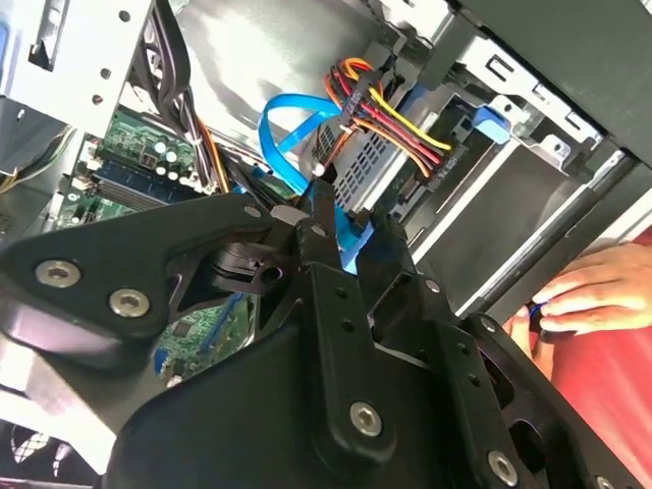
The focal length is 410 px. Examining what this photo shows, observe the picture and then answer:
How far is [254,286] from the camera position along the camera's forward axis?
0.367ft

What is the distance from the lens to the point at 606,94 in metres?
0.159

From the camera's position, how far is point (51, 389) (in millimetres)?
65

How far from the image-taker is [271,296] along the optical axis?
4.52 inches

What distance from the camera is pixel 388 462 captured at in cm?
6.7

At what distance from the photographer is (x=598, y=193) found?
19.1 cm

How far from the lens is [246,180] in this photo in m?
0.272

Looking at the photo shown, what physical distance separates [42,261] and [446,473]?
0.259 ft

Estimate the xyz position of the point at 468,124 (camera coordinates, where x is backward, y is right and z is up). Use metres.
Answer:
(-0.181, 0.065, 0.052)

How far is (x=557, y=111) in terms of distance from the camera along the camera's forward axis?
0.165m

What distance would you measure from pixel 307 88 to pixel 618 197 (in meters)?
0.217

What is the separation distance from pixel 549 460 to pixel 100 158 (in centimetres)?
30.8

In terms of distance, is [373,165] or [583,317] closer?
[373,165]

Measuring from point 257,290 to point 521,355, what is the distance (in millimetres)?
76

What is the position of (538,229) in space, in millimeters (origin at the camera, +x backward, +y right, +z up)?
(-203, 108, 6)

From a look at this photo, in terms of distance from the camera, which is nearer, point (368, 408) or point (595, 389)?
point (368, 408)

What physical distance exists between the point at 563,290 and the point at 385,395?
446 millimetres

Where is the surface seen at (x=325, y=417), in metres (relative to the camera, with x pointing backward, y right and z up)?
(-0.063, 0.000, -0.028)

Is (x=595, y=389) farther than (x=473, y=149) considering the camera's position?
Yes

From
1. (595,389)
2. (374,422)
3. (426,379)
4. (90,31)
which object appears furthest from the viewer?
(595,389)

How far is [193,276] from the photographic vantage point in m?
0.098

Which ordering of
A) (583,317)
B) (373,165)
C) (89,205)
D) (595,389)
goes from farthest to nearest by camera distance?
1. (595,389)
2. (583,317)
3. (89,205)
4. (373,165)

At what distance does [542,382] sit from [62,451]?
1.168 feet
